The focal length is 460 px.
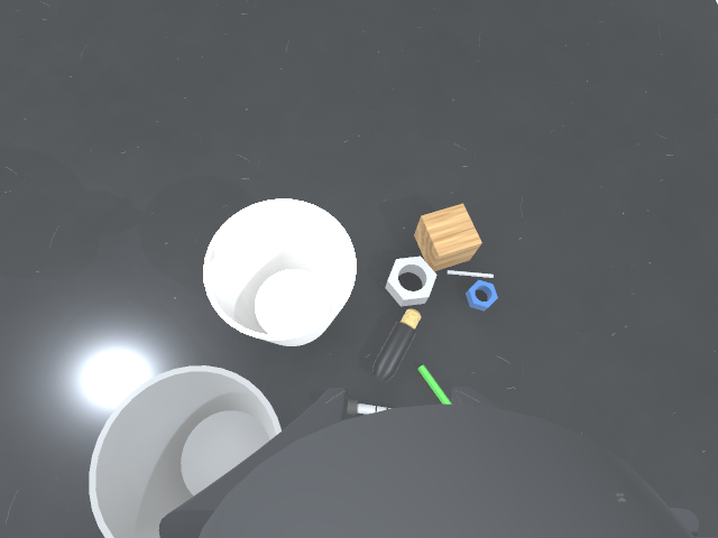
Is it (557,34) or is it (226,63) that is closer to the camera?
(226,63)

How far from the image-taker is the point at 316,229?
0.293 metres

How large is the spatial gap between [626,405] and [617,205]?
164 millimetres

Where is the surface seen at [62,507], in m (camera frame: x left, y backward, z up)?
(0.186, -0.285, -0.149)

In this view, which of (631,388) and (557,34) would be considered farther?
(557,34)

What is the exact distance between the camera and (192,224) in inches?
14.14

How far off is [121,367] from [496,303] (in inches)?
10.81

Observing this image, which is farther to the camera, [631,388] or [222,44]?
[222,44]

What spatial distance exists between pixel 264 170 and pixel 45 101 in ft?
0.666

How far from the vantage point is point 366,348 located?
330 mm

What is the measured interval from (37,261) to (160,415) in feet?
0.581

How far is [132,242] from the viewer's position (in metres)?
0.351

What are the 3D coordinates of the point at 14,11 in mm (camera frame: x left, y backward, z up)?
(325, -429, 242)

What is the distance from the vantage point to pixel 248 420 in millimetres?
305

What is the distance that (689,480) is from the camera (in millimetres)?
308

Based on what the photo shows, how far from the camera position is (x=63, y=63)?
41.0 centimetres

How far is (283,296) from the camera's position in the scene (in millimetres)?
337
